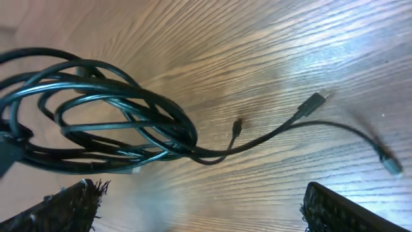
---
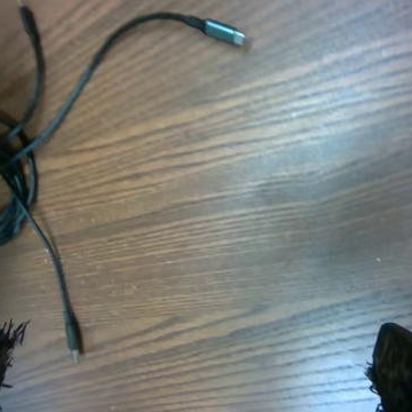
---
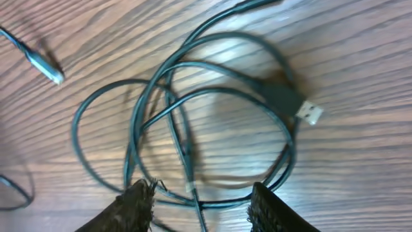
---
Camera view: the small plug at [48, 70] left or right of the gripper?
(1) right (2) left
(2) left
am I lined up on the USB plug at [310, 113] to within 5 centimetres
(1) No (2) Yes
(1) No
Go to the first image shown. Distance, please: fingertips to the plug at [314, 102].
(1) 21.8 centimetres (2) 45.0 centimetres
(1) 21.8 centimetres
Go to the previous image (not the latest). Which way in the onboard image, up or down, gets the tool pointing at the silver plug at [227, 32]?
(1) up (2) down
(1) up
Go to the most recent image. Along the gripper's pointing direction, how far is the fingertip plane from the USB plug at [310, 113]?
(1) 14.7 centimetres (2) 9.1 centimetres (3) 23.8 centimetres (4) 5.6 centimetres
(4) 5.6 centimetres
